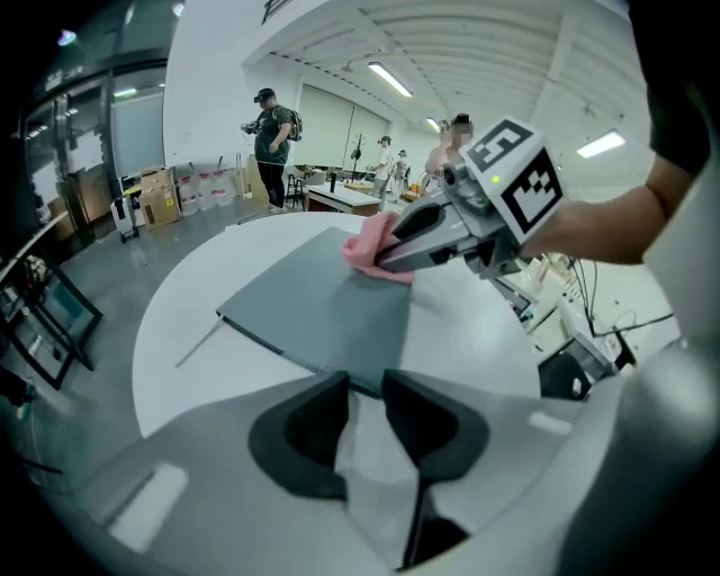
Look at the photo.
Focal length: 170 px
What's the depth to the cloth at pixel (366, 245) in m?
0.17 m
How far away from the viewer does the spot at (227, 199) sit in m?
2.06 m
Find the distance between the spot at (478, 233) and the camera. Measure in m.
0.12 m
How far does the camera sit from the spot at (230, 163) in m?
1.91 m
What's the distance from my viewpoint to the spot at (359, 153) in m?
3.64 m
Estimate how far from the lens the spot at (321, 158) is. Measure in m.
3.45 m
